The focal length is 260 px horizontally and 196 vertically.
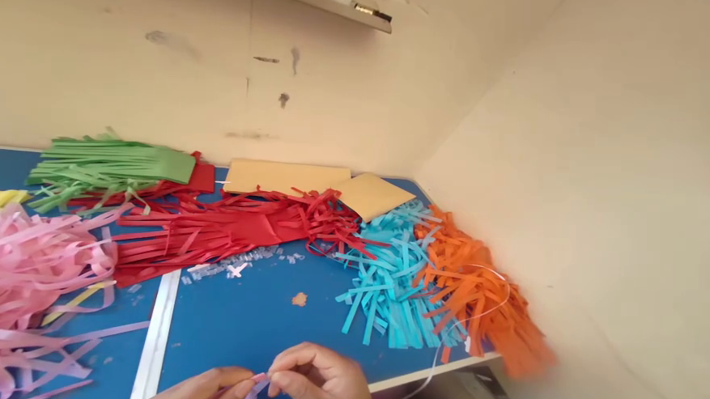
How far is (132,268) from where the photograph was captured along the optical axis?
33.0 centimetres

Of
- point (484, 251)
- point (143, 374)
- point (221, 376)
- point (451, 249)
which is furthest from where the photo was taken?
point (484, 251)

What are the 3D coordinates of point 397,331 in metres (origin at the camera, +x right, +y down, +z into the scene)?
(0.065, 0.269, 0.370)

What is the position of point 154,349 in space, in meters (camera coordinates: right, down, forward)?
(-0.234, 0.231, 0.265)

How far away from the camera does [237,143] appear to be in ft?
1.91

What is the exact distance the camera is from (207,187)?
20.42 inches

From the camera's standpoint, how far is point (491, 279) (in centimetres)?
46.3

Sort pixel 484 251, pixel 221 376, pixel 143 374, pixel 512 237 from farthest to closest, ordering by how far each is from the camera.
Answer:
1. pixel 512 237
2. pixel 484 251
3. pixel 143 374
4. pixel 221 376

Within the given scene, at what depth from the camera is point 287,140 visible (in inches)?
24.00

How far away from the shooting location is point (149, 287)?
0.32 metres

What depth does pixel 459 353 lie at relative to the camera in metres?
0.37

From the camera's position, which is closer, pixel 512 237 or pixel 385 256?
pixel 385 256

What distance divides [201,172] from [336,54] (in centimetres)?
39.8

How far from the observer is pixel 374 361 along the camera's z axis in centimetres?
32.8

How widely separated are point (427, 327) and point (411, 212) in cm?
30.9

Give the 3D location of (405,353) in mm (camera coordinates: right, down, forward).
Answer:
(73, 298, 349)

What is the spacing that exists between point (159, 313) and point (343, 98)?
58.2cm

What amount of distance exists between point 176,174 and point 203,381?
461mm

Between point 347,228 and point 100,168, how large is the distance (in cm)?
44.7

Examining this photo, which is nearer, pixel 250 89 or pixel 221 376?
pixel 221 376

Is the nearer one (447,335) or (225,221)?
(447,335)

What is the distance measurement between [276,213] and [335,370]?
37.4 cm

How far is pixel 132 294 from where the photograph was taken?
30.8 centimetres
